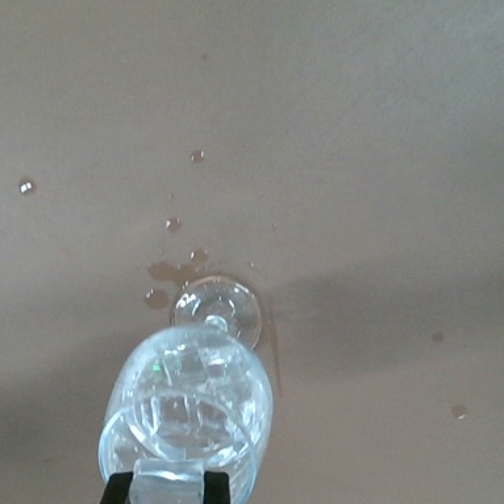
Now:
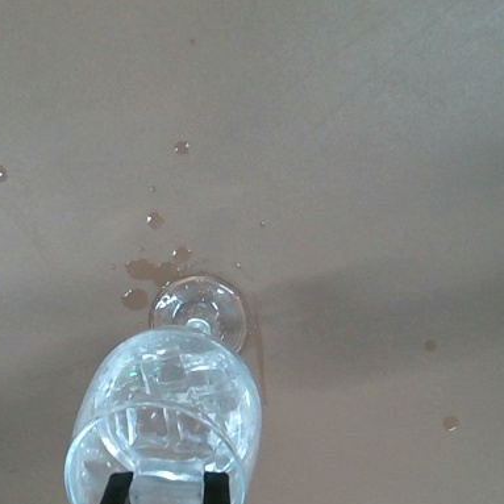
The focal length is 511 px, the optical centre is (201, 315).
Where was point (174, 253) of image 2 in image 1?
[192, 255]
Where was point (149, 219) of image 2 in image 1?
[168, 224]
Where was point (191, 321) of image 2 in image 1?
[209, 319]
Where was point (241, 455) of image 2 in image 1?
[254, 441]
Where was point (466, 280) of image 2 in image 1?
[471, 275]
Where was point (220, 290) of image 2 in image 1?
[236, 288]
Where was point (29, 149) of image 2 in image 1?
[56, 162]
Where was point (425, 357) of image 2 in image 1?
[433, 348]
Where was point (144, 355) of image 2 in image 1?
[165, 351]
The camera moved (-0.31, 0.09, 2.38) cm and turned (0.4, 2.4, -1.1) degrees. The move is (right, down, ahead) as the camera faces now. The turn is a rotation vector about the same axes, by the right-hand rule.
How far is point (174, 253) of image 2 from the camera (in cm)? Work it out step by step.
In image 1: (192, 255)
Lens distortion: small
With the camera's turn undone = (192, 255) rotated by (-0.4, -2.4, 1.1) degrees = (172, 258)
Disparity in y = 258 - 253 = 5 px, too small to triangulate
Estimated depth: about 34.8 cm
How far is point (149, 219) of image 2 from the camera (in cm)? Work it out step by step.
In image 1: (168, 224)
Lens distortion: small
With the camera's turn undone = (168, 224) rotated by (-0.4, -2.4, 1.1) degrees = (148, 227)
Disparity in y = 227 - 219 = 8 px, too small to triangulate
Estimated depth: about 34.4 cm
